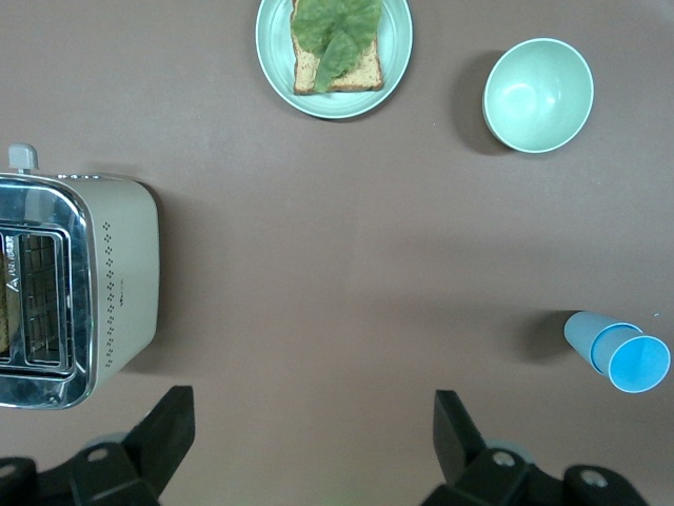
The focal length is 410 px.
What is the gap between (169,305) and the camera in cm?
60.2

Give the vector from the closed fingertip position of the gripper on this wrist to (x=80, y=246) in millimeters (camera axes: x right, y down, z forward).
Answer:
(-250, -74, 242)

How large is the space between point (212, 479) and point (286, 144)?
53.9 centimetres

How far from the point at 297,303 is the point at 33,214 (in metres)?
0.334

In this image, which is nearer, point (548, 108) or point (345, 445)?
point (548, 108)

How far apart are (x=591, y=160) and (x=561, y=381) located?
0.333 metres

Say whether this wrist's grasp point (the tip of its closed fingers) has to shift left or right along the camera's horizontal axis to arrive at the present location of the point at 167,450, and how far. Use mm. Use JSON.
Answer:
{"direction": "left", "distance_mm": 44}

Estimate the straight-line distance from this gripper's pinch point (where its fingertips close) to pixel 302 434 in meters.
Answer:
0.528

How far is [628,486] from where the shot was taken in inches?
3.69

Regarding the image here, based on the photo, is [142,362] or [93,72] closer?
[93,72]

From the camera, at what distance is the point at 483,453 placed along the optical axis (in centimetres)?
10.9

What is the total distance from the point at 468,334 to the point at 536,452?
0.236 m

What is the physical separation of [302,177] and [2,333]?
0.389 metres

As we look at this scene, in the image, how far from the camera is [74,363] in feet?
1.426

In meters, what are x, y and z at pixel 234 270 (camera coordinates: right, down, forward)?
(-0.154, 0.019, 0.594)

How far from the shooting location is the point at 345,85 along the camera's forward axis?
1.728 feet

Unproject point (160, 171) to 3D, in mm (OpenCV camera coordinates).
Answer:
(-251, -120, 568)

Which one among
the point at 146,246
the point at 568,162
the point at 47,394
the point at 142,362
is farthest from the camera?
the point at 142,362

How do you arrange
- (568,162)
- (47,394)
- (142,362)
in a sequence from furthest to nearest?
(142,362) > (568,162) > (47,394)

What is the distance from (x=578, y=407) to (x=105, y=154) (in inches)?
31.52

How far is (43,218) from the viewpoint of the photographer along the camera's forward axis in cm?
40.0

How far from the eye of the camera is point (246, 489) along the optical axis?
2.164 feet

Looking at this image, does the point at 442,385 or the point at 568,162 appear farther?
the point at 442,385

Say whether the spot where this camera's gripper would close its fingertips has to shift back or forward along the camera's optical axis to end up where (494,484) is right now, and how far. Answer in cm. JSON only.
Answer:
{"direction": "back", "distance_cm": 7.0}

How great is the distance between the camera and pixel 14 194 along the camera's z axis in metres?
0.397

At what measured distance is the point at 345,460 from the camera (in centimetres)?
65.1

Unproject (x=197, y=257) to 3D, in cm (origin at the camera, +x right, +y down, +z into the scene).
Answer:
(-20.7, 0.0, 59.0)
